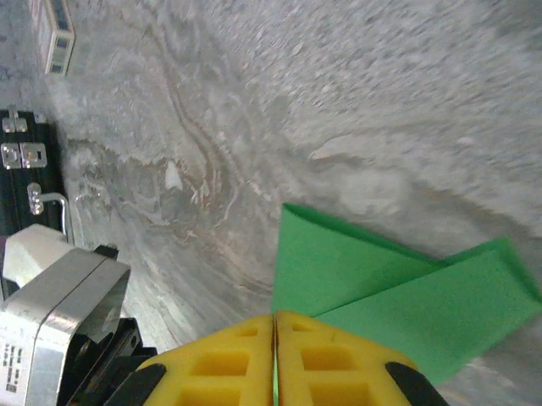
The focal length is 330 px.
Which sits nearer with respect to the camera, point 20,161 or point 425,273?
point 425,273

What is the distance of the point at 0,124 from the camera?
1.196 ft

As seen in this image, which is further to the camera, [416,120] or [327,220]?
[327,220]

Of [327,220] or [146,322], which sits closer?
[327,220]

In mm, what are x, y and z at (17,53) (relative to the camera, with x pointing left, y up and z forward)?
(423, 249, 544)

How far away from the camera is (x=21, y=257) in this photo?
11.9cm

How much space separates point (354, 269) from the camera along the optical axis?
0.359 feet

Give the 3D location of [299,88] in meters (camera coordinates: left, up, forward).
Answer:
(-0.010, 0.043, 0.122)

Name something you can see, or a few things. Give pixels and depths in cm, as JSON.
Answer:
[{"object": "paper", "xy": [381, 279], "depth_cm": 10.2}]

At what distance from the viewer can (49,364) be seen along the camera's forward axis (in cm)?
10.7

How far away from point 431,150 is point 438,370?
0.207 feet

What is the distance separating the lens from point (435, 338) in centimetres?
9.3

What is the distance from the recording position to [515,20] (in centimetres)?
7.4

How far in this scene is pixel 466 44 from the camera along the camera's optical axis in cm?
8.2

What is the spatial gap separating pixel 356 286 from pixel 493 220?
0.149 ft

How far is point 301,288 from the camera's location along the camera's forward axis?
128 mm

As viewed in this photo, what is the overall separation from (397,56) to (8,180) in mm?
435
